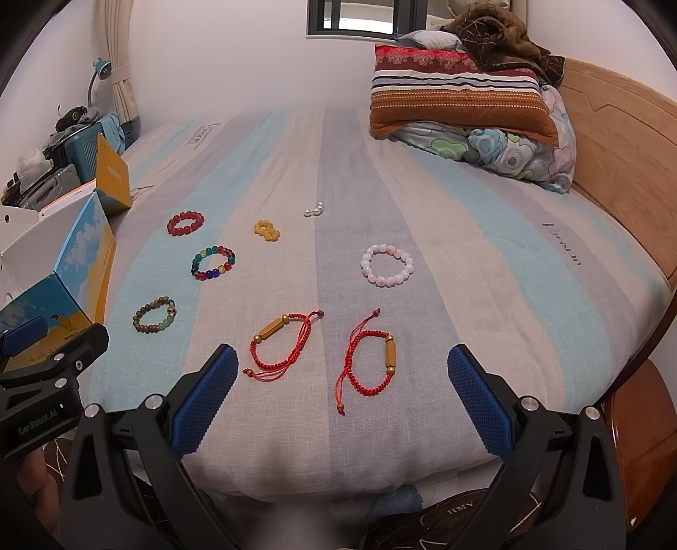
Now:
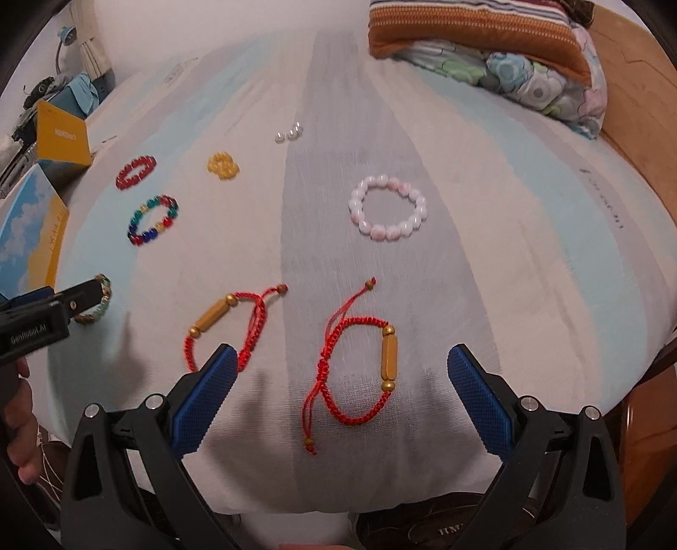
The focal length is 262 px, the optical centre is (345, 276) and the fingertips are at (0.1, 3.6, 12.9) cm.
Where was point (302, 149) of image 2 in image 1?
[325, 222]
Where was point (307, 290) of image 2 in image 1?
[336, 314]
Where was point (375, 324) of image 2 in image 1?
[381, 335]
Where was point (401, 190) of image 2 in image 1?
[395, 254]
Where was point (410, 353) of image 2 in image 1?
[404, 352]
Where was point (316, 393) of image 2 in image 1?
[344, 376]
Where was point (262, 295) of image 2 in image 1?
[308, 316]
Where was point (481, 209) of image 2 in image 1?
[453, 264]
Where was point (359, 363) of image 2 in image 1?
[372, 358]
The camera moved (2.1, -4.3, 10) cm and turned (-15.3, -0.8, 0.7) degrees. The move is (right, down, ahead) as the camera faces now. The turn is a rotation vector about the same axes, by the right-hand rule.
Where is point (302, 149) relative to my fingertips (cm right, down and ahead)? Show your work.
Same point in image 1: (325, 222)
Lens distortion: too large to triangulate
Depth: about 27.2 cm
Right of the camera: about -5.0 cm
Down from the camera: about -14.6 cm
Offset = (right, down, depth) - fingertips = (-5.0, -14.6, 27.2) - (0.1, 3.6, 12.9) = (-5.1, -18.2, 14.3) cm
Would the fingertips close on that exact spot? no
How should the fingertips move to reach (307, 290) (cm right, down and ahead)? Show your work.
Same point in image 1: (336, 314)
Lens distortion: small
With the camera's turn undone = (336, 314) rotated by (15.3, 0.8, -0.7) degrees = (340, 244)
Disparity in y = 244 - 290 = -46 px
Pixels from centre = 244 - 276 = -32 px
Depth = (focal length * move down - pixels from centre * move ahead) / disparity = (262 * (-4.3) - (-32) * 10) / (-46) = (-1126.6 - (-320)) / (-46) = -806.6 / (-46) = 17.5 cm
Right of the camera = (x - centre x) * depth / focal length = (307 - 345) * 17.5 / 262 = -2.5 cm
Down from the camera = (y - centre y) * depth / focal length = (290 - 276) * 17.5 / 262 = 0.9 cm
Offset = (right, down, depth) - fingertips = (-2.5, 0.9, 17.5) - (0.1, 3.6, 12.9) = (-2.6, -2.7, 4.6) cm
Would the fingertips close on that exact spot? no
